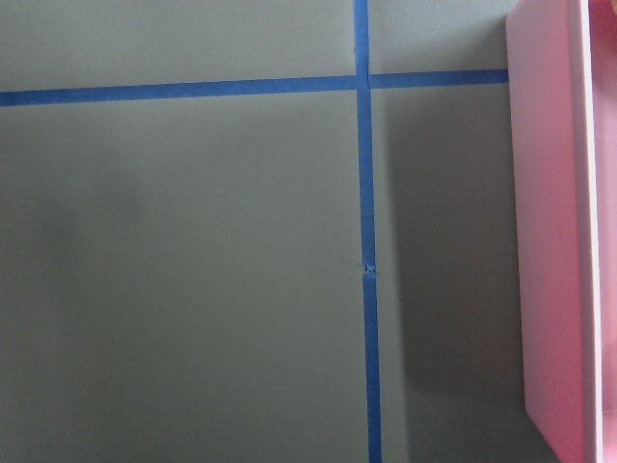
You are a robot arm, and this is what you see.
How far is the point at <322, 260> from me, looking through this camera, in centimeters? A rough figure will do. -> 33cm
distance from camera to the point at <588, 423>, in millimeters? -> 245mm
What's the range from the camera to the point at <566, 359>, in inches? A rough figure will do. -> 10in
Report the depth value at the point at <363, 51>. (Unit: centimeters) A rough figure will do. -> 32cm
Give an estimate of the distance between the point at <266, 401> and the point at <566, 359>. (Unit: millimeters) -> 207mm
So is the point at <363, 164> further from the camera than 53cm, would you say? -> no
